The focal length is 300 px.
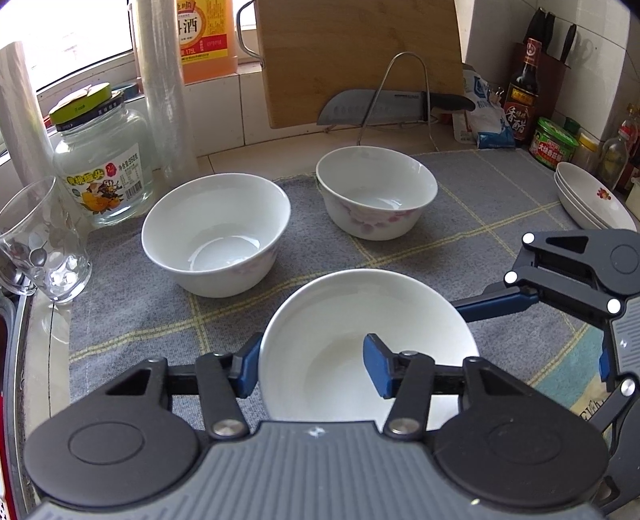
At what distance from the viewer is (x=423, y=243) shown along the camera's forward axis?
0.272 m

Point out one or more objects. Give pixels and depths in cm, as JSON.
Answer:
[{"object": "cutting board", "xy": [355, 54], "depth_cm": 31.3}, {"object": "white bowls", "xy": [215, 236], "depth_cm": 25.1}, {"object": "mat", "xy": [473, 207], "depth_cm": 32.1}]

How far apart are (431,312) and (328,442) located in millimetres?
127

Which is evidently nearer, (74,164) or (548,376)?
(548,376)

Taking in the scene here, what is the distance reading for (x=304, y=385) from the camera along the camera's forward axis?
152 millimetres

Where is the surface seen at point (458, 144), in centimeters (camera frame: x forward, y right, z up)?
(45.5, 24.1, 20.2)

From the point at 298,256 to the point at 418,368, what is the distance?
0.555 feet

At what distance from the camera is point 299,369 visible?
0.154m

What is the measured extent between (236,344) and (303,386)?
0.065m

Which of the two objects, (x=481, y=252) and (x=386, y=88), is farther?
(x=386, y=88)

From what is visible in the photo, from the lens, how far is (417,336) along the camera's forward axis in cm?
16.7

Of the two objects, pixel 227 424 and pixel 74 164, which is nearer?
pixel 227 424

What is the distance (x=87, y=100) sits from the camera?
18.3 cm

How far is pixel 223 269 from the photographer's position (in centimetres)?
17.2

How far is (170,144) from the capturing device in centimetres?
29.1

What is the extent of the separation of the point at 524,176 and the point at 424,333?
415 mm

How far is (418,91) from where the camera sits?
1.223 ft

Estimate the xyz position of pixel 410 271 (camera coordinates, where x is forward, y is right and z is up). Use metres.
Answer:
(0.248, 0.078, -0.010)
